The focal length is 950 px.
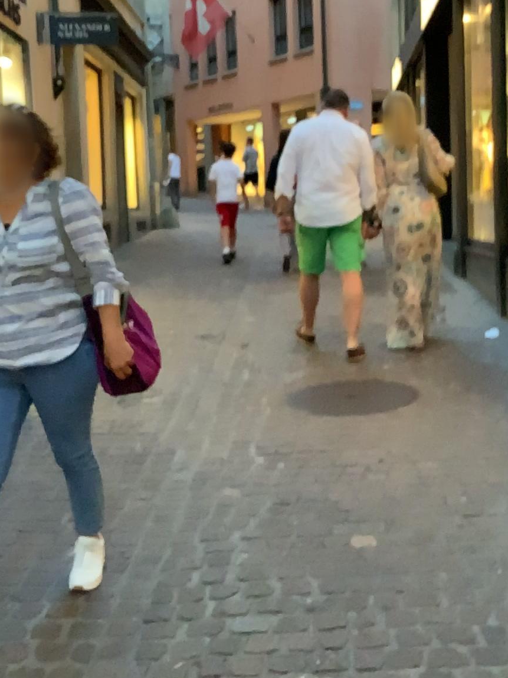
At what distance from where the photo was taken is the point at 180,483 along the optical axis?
402 cm

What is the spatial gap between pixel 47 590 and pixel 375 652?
43.5 inches

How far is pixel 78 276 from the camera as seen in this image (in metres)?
2.86

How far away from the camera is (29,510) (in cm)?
376

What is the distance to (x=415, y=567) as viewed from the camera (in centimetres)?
311

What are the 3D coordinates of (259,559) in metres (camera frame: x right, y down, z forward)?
(0.02, 0.73, 3.25)

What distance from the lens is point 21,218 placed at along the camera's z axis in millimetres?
2848

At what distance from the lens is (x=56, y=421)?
9.96 feet

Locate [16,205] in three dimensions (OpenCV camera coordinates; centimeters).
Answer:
(-72, -41, 286)

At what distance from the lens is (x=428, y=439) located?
4.41 metres

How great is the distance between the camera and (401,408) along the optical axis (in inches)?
195

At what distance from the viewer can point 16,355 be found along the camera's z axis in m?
2.89

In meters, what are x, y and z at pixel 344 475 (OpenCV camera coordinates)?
(0.38, 0.57, 4.01)
